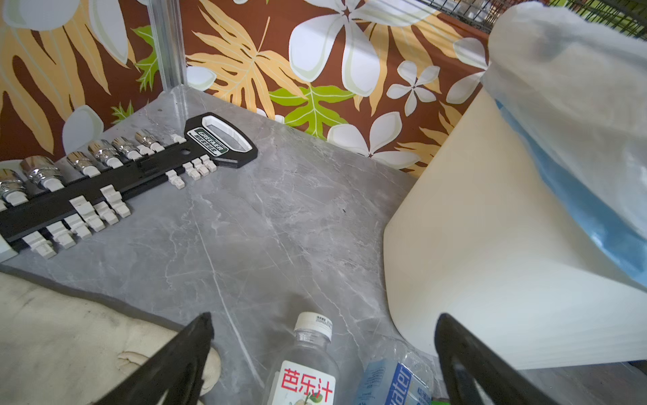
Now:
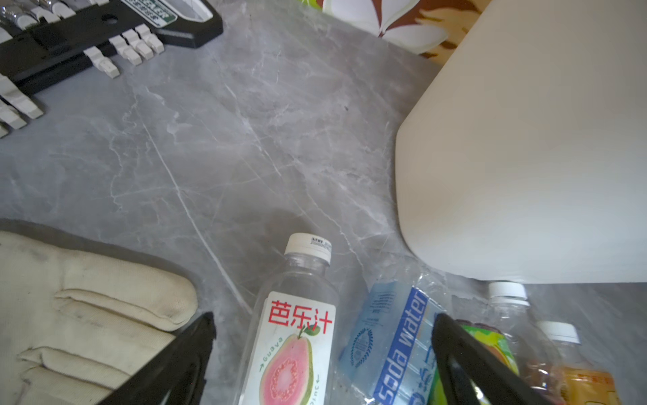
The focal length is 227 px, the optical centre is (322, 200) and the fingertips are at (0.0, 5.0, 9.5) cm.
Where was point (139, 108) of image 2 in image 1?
[194, 210]
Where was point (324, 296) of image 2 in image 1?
[326, 368]
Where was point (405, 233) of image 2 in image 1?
[393, 316]
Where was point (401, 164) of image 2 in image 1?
[388, 257]
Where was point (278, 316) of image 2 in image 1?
[289, 382]
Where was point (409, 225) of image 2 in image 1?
[395, 308]
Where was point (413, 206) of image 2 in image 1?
[398, 293]
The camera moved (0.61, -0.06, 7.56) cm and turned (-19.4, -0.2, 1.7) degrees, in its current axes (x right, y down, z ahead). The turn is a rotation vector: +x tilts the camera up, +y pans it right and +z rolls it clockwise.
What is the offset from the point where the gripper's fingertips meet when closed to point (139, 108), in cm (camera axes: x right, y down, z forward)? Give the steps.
In image 1: (194, 210)
Lens distortion: small
Without the rotation = (194, 210) rotated by (19.4, 0.2, -1.7) degrees = (189, 135)
Disparity in x = 189 - 139 = 50 px
Pixels from centre = 189 - 322 = -133 px
Depth = (focal length * move right - pixels from centre * move ahead) / disparity = (227 * 0.61 - (-133) * 7.56) / 50 = (138.47 - (-1005.48)) / 50 = 1143.95 / 50 = 22.9 cm
Right of the camera ~ -18.5 cm
Down from the camera ~ -8.7 cm
Offset = (right, down, depth) - fingertips = (-18.5, -8.7, 22.9) - (0.0, 5.0, 9.5) = (-18.5, -13.7, 13.4) cm
Would the fingertips close on that exact spot? no
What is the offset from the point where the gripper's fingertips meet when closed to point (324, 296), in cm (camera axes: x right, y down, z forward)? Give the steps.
In image 1: (326, 368)
Lens distortion: small, but non-square pixels can throw off triangulation
Estimated depth ~ 17.2 cm
Right of the camera ~ 0.2 cm
Down from the camera ~ 6.8 cm
Offset = (right, down, depth) - fingertips = (0.2, 6.8, 17.2) - (0.0, 5.0, 9.5) = (0.2, 1.8, 7.7) cm
Would the fingertips close on that exact spot? no
